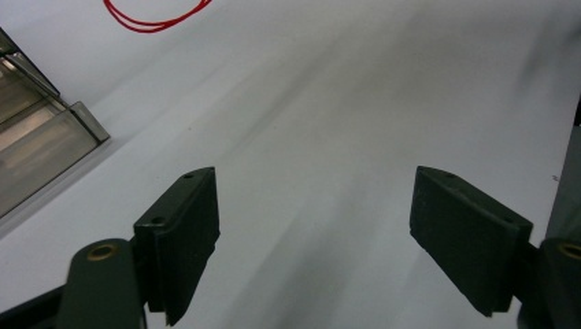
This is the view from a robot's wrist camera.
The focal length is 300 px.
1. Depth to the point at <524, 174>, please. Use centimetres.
15
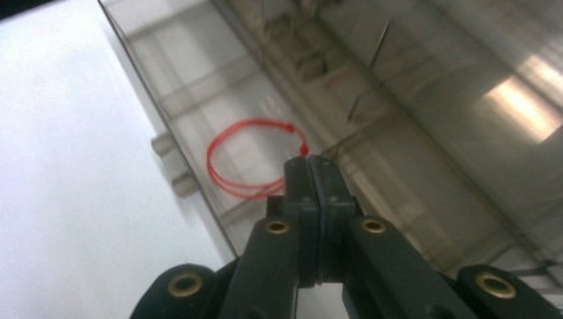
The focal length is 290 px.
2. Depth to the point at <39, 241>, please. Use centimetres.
14
